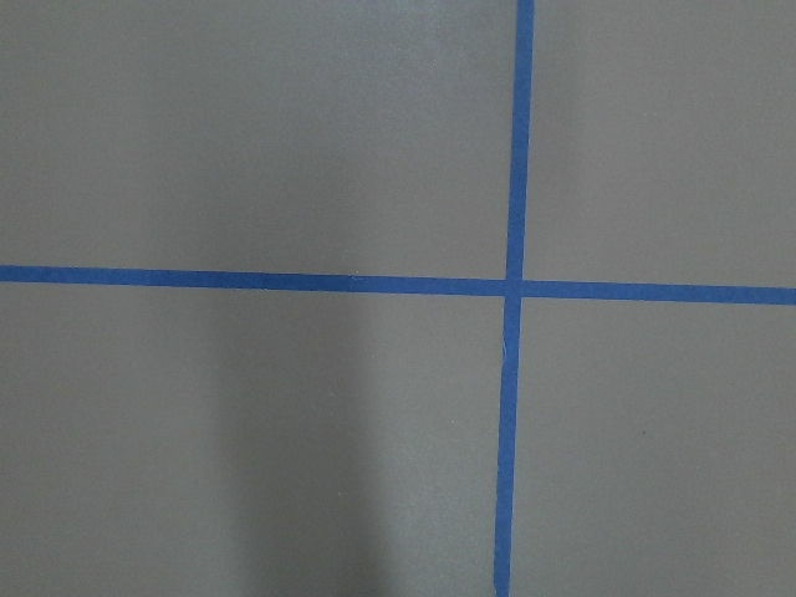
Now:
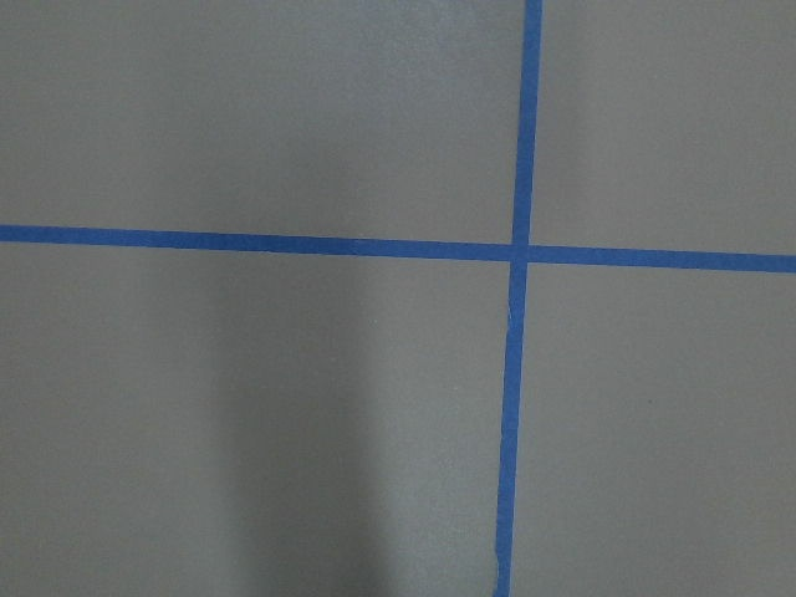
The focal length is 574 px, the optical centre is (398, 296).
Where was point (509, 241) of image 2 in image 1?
[503, 277]
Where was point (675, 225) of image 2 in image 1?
[667, 259]
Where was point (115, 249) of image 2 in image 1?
[114, 287]
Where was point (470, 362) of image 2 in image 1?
[466, 395]
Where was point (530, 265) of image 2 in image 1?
[524, 300]
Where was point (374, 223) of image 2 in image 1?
[370, 259]
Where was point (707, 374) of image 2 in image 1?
[700, 405]
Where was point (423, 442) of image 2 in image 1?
[421, 474]
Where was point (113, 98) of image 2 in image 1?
[111, 139]
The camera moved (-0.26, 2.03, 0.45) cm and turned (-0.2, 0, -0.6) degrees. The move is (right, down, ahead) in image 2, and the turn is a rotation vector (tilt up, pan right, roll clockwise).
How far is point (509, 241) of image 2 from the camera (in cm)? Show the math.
Same point in image 1: (503, 277)
Lens distortion: small
Corrected for the turn = (503, 277) rotated by (0.2, 0, 0.6) degrees = (503, 276)
Shift in y = 276 − 241 = 35 px
Pixels from centre = 276 − 296 = -20 px
Depth = (focal length × move down − pixels from centre × move ahead) ÷ shift = (574 × 2.03 − (-20) × 0.45) ÷ 35 = (1165.22 − (-9)) ÷ 35 = 1174.22 ÷ 35 = 33.5 cm
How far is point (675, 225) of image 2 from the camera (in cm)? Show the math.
Same point in image 1: (667, 259)
Lens distortion: small
Corrected for the turn = (667, 259) rotated by (0.2, 0, 0.6) degrees = (667, 260)
Shift in y = 260 − 225 = 35 px
Pixels from centre = 260 − 296 = -36 px
Depth = (focal length × move down − pixels from centre × move ahead) ÷ shift = (574 × 2.03 − (-36) × 0.45) ÷ 35 = (1165.22 − (-16.2)) ÷ 35 = 1181.42 ÷ 35 = 33.8 cm
